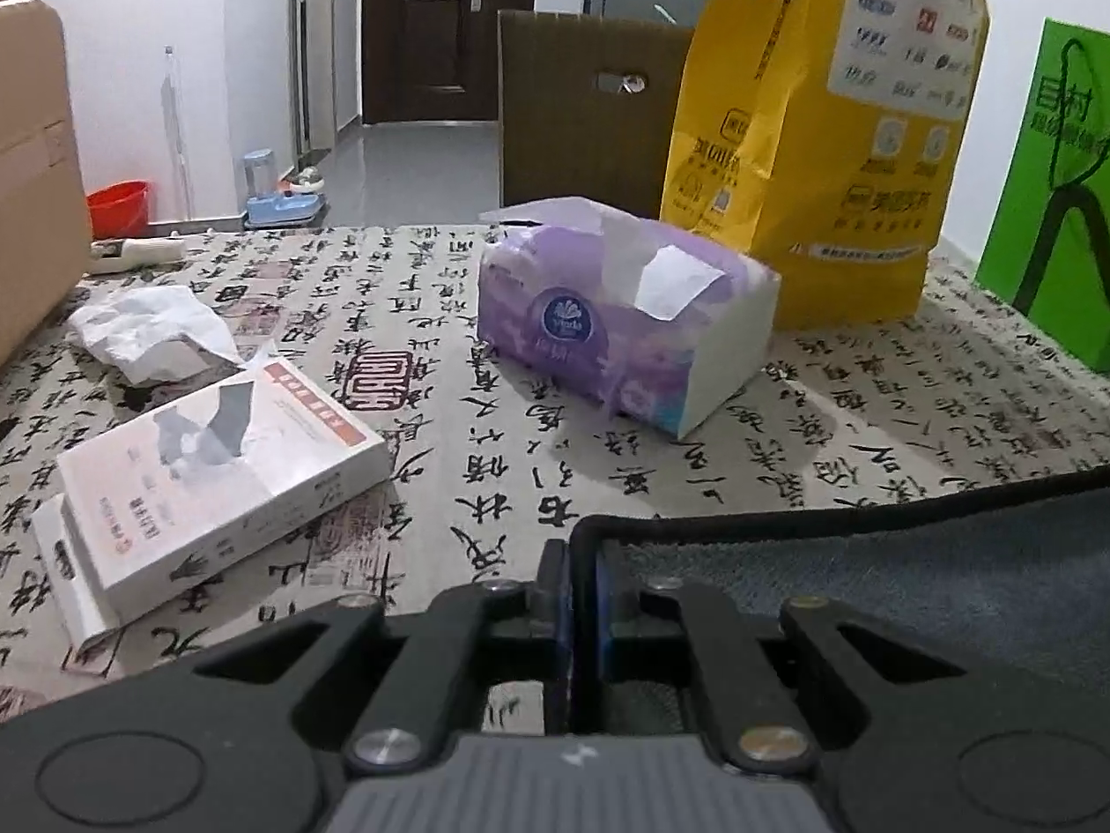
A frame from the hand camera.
In the real world, how wide is the purple tissue pack @ (647, 316)?
Looks like 3.6 inches.
Roughly how long would you say the purple tissue pack @ (647, 316) is?
6.1 inches end to end.
Which is the more faraway one, the white box @ (182, 491) or the yellow bag?
It would be the yellow bag.
